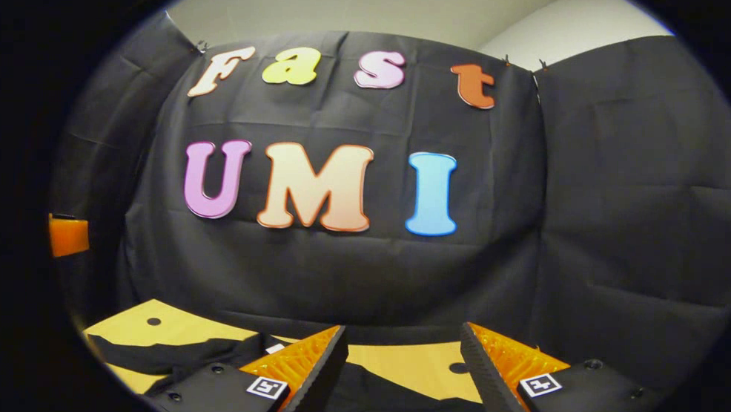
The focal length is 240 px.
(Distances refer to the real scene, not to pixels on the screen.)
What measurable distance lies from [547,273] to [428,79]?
101.4 cm

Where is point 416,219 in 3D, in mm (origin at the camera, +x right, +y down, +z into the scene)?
(166, 47, 788)

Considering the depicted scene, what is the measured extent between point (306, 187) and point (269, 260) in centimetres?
30.4

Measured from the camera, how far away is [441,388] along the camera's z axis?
0.328 meters

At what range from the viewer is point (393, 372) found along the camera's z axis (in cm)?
39.7

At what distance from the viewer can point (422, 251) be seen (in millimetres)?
787

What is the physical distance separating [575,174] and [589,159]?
90 mm

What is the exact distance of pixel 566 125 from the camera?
2.406ft

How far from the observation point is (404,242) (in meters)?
0.788

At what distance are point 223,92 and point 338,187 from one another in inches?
28.96

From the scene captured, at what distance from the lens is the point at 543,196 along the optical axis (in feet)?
2.733

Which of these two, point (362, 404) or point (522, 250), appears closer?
point (362, 404)

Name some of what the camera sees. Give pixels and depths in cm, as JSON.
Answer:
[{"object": "sleeve", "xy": [405, 407], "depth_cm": 27.4}]

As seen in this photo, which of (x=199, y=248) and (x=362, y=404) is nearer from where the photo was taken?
(x=362, y=404)

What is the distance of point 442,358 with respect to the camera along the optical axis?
1.472 ft

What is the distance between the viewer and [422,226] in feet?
2.582

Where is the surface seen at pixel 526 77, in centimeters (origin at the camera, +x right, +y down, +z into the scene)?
(79.8, -82.6, 93.1)

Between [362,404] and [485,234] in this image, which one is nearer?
[362,404]
